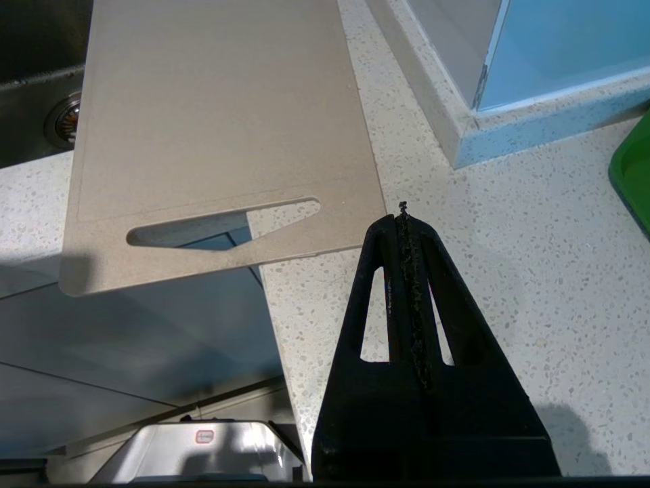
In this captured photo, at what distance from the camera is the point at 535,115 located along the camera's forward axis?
0.31 m

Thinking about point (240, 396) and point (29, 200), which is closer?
point (29, 200)

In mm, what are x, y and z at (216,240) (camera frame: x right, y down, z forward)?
(-86, -3, 354)

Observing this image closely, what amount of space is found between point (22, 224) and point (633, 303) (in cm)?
46.4

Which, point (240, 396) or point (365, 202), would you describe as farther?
point (240, 396)

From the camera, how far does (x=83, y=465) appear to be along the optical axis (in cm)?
113.0

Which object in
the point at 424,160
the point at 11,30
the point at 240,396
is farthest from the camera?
the point at 240,396

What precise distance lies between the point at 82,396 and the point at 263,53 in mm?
622

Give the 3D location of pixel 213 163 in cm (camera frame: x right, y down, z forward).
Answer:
(-9.1, -6.6, 36.5)

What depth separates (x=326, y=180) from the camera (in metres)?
0.35

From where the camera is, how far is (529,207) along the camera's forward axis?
321 mm

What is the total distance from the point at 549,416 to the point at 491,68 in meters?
0.22

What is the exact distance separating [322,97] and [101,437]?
42.35 inches

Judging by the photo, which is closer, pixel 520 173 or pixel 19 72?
pixel 520 173

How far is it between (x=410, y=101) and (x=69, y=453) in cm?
122.6

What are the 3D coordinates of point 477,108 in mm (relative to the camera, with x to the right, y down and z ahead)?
(109, -98, 305)

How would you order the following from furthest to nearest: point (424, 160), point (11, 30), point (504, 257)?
point (11, 30) → point (424, 160) → point (504, 257)

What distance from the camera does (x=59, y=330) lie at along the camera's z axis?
47.2 centimetres

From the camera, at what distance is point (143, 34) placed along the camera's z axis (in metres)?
0.44

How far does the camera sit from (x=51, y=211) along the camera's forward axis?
1.204ft

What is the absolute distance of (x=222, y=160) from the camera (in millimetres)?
366

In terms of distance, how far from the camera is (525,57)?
0.892 ft

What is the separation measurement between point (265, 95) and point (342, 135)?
83mm
